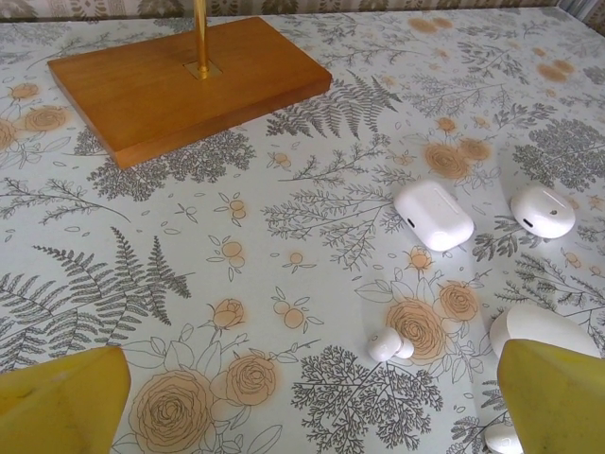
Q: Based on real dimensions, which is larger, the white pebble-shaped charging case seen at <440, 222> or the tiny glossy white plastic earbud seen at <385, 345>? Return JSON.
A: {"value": "white pebble-shaped charging case"}
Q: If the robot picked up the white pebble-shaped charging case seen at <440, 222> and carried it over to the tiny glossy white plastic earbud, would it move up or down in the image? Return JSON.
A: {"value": "down"}
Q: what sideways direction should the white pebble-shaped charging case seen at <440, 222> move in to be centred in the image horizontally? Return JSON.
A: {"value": "left"}
